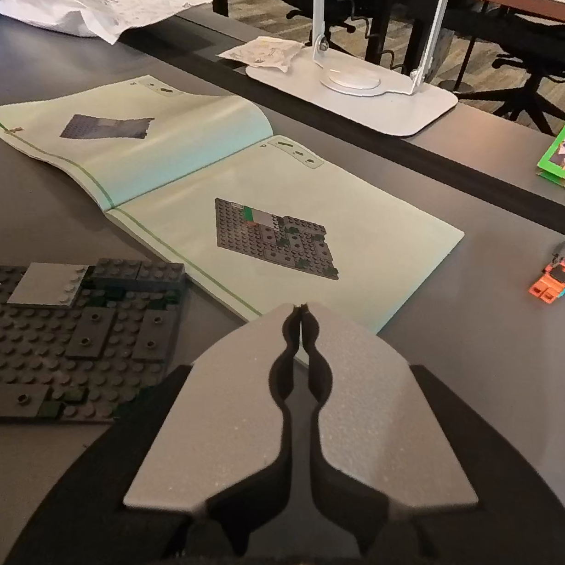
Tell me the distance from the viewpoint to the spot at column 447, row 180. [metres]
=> 0.343 metres.
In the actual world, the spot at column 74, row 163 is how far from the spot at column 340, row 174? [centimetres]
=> 20.4 centimetres.
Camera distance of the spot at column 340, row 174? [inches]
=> 13.1 inches.
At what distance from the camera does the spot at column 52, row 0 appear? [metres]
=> 0.487 metres.
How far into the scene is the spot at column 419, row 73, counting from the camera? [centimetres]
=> 45.0 centimetres.
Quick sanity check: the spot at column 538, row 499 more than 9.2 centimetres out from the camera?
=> No.
